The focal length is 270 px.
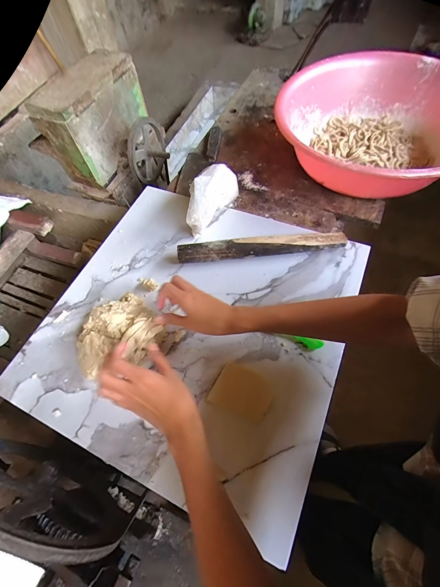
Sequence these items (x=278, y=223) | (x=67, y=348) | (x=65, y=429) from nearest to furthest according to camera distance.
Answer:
(x=65, y=429) → (x=67, y=348) → (x=278, y=223)

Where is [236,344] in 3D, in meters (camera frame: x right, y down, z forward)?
(0.028, 0.084, 0.445)

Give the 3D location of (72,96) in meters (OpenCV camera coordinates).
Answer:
(-0.393, -0.526, 0.730)

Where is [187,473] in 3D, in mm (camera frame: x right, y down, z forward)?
(-35, 193, 293)

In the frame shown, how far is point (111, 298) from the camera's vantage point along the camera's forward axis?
19.88 inches

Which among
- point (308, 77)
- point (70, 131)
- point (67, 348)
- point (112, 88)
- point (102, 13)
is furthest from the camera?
point (102, 13)

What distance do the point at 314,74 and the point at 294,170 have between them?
0.216 m

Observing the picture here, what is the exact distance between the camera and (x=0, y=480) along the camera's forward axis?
1.148 feet

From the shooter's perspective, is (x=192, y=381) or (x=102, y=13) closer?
(x=192, y=381)

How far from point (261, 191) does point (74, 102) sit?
22.14 inches

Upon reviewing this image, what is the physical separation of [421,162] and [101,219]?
898 millimetres

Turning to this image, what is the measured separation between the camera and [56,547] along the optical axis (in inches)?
10.87

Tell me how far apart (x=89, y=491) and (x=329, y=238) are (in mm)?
585

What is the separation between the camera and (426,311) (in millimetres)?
272

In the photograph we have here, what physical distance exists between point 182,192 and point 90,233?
1.776 ft

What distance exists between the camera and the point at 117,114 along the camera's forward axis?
0.873 metres

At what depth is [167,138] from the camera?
1.911 m

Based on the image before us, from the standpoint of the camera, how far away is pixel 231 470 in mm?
365

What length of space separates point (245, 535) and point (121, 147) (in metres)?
1.044

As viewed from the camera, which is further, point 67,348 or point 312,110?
point 312,110

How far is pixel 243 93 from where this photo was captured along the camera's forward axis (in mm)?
818

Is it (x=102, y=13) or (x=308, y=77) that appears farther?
(x=102, y=13)

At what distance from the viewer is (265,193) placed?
61.0 cm
